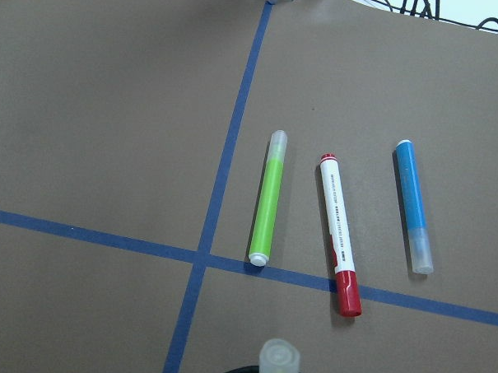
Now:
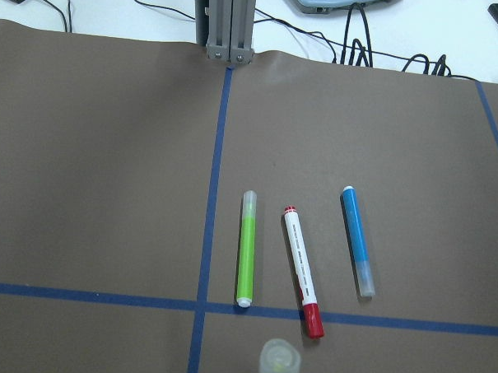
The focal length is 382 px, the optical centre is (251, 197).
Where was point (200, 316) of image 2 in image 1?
[199, 270]
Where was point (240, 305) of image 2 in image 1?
[253, 262]
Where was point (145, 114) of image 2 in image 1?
[164, 40]
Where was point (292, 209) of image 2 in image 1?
[331, 157]
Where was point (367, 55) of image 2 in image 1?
[433, 8]
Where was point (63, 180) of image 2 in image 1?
[57, 97]
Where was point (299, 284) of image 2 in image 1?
[332, 246]
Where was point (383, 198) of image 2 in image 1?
[447, 159]
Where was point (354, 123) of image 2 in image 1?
[414, 74]
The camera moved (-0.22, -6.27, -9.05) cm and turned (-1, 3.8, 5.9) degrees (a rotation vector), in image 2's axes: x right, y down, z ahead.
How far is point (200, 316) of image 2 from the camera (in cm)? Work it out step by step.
In image 1: (199, 270)
Lens distortion: small
Corrected for the turn = (199, 270) rotated by (1, -3.8, -5.9) degrees = (181, 270)
Disparity in y = 270 − 316 = -46 px
Pixels from centre = 270 − 197 = 73 px
Depth = (focal length × move down − pixels from centre × move ahead) / disparity = (382 × (-6.27) − 73 × (-9.05)) / (-46) = (-2395.14 − (-660.65)) / (-46) = -1734.49 / (-46) = 37.7 cm
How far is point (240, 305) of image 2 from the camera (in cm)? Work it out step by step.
In image 1: (253, 262)
Lens distortion: small
Corrected for the turn = (253, 262) rotated by (1, -3.8, -5.9) degrees = (234, 256)
Disparity in y = 256 − 305 = -49 px
Pixels from centre = 256 − 197 = 59 px
Depth = (focal length × move down − pixels from centre × move ahead) / disparity = (382 × (-6.27) − 59 × (-9.05)) / (-49) = (-2395.14 − (-533.95)) / (-49) = -1861.19 / (-49) = 38.0 cm
